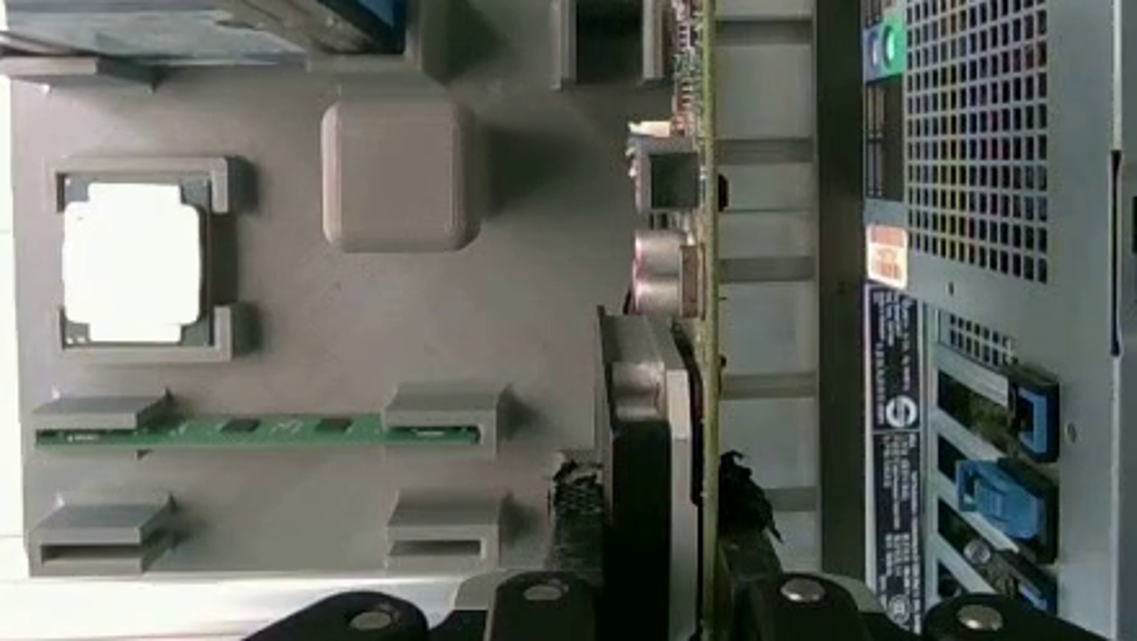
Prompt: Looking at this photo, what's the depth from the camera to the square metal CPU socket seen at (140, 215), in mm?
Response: 315 millimetres.

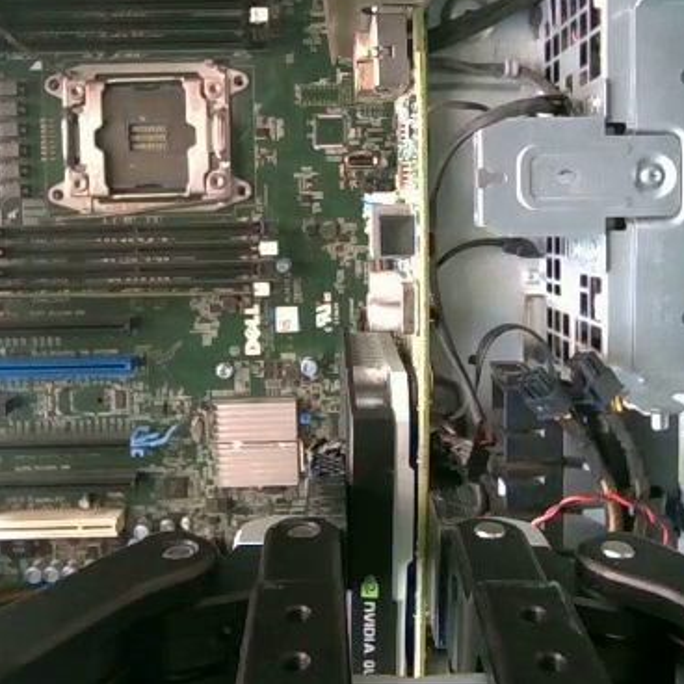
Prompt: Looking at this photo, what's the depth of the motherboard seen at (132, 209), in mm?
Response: 372 millimetres.

